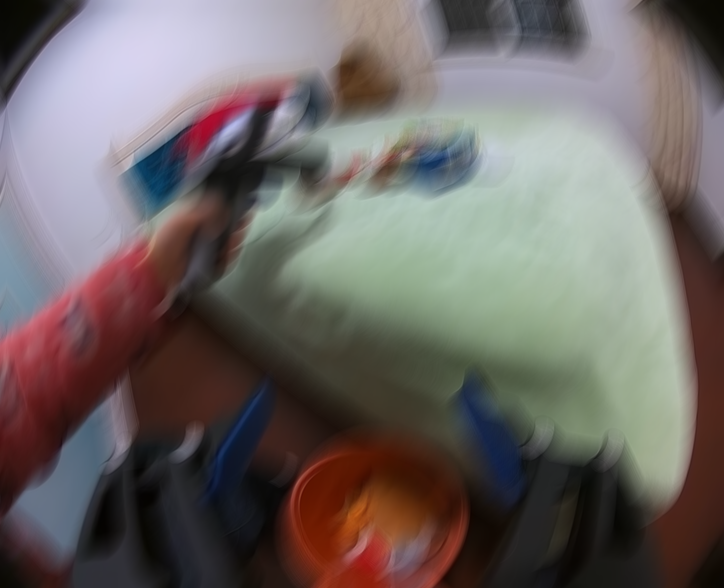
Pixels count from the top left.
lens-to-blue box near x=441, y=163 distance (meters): 0.30
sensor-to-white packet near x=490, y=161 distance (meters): 0.31
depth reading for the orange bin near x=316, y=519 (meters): 0.36
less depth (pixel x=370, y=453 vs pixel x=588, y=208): pixel x=588, y=208
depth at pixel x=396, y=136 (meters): 0.69
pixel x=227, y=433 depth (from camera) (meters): 0.08
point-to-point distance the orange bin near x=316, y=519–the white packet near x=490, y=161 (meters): 0.60
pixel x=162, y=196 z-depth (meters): 1.24
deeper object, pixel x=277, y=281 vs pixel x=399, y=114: pixel x=399, y=114
